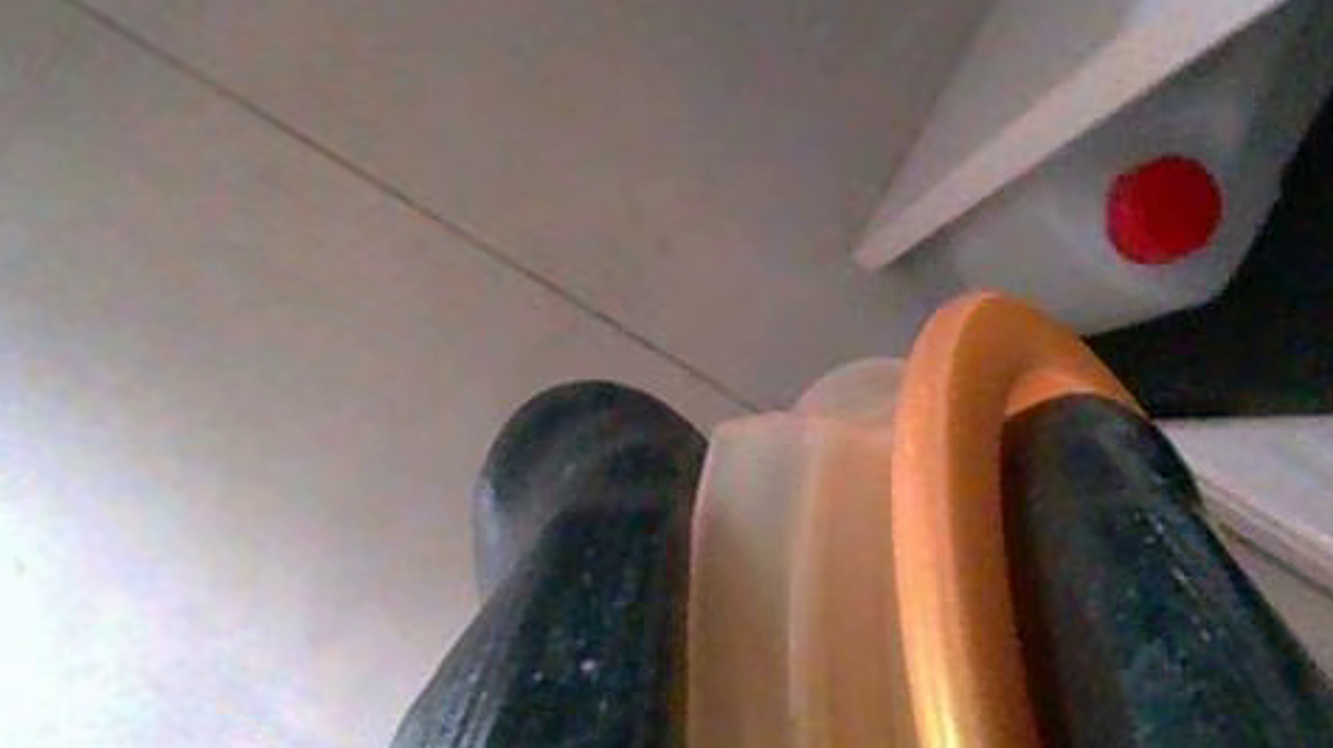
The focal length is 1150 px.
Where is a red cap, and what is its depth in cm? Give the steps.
Location: (1157, 212)
Edge pixels: (1106, 210), (1221, 210)
Apparent size = 1221 − 1106 = 115 px
Physical size ≈ 4.6 cm
Distance = focal length × physical size ÷ apparent size = 1150 × 4.6 ÷ 115 = 46.0 cm
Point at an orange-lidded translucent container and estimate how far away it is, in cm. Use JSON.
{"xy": [856, 684], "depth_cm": 7.5}
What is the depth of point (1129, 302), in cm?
51.9
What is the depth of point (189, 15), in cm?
65.3
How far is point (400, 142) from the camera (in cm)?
66.6
